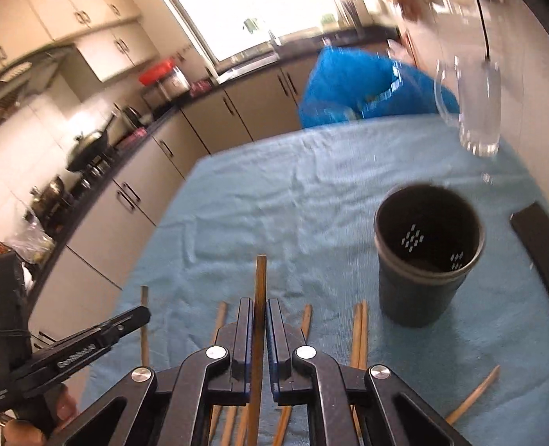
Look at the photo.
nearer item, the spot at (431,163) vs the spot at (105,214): The spot at (431,163).
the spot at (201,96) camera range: 133.9 centimeters.
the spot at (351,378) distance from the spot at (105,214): 112.3 centimeters.
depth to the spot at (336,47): 100.8 centimeters.
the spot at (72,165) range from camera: 94.0 centimeters.
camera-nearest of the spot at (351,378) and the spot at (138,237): The spot at (351,378).
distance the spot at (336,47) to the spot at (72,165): 156.3 centimeters.
